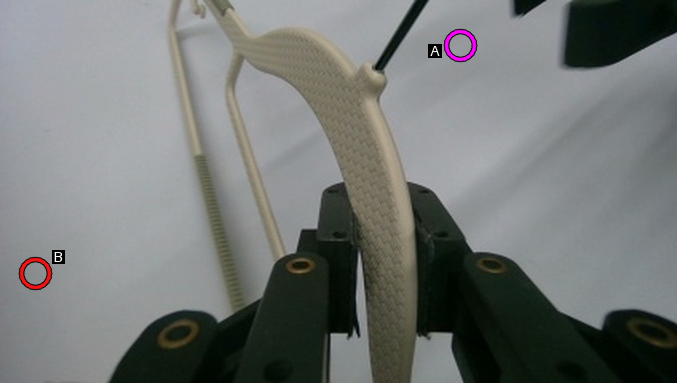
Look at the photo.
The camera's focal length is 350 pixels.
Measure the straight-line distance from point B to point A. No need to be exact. I'd say 0.30 meters.
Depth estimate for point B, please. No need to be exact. About 0.18 meters.
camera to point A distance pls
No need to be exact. Looks like 0.26 meters.
